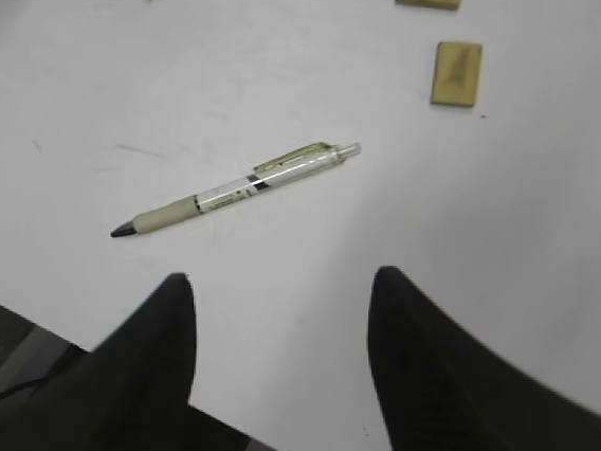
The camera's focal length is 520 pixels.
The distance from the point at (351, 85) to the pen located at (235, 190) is 8.3 cm.
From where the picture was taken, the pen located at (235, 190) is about 27.8 cm away.
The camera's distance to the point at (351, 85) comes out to 27.2 cm.
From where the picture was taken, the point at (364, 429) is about 29.7 cm away.
